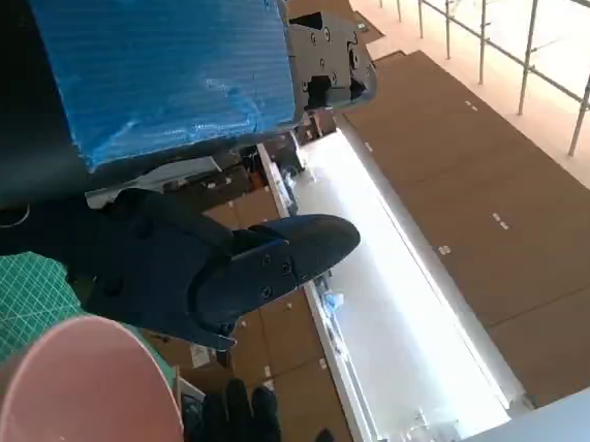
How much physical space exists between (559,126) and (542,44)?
0.687 meters

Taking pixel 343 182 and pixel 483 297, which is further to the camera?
pixel 343 182

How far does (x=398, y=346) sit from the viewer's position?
200.9 centimetres

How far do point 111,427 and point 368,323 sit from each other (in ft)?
6.398

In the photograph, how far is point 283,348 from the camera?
202.9 cm

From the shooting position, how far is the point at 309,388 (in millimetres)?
1856

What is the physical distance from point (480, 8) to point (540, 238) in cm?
252.7

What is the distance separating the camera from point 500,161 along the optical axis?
2.324 meters

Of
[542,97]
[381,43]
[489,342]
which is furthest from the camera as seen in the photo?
[381,43]

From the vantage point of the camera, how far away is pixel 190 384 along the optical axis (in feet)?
5.803

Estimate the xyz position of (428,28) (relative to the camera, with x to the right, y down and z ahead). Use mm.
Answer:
(1386, -2003, 4117)

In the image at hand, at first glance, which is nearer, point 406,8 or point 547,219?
point 547,219

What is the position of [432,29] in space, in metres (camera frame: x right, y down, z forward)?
(1.417, -1.975, 4.081)

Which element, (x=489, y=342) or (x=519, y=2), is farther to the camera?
(x=519, y=2)

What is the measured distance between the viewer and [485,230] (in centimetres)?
205.8

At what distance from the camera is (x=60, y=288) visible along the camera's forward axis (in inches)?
17.07

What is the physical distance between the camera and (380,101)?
3.158 metres

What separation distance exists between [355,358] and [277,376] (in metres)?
0.409

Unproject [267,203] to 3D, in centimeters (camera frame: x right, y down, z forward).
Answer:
(-18.7, -11.6, 275.9)

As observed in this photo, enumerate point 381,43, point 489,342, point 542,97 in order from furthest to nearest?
point 381,43 > point 542,97 > point 489,342

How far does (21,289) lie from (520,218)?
2.168m

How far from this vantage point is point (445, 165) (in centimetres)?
245.6

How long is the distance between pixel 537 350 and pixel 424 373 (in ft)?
1.640
